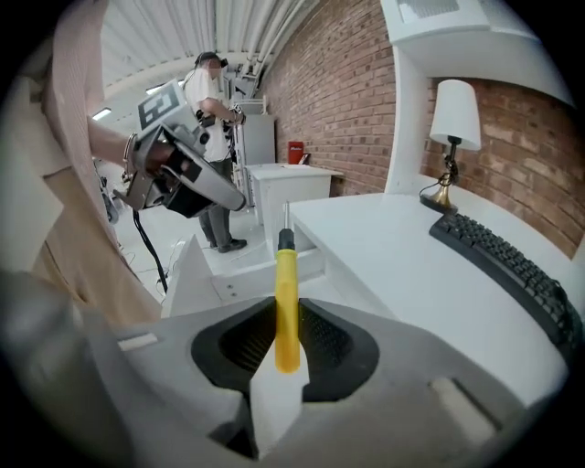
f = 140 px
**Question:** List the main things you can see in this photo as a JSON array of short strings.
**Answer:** ["screwdriver", "gripper jaws", "white desk", "black keyboard", "lamp", "brick wall", "people", "handheld device", "white cabinet"]

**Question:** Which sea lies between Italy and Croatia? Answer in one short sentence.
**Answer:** The Adriatic Sea lies between Italy and Croatia.

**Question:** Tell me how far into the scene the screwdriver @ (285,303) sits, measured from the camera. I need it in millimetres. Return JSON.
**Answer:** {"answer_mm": 105}

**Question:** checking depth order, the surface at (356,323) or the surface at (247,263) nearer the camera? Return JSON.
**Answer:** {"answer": "surface at (356,323)"}

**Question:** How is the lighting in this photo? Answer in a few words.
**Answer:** Bright indoor lighting

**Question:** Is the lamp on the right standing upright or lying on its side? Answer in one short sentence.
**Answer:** The lamp is standing upright.

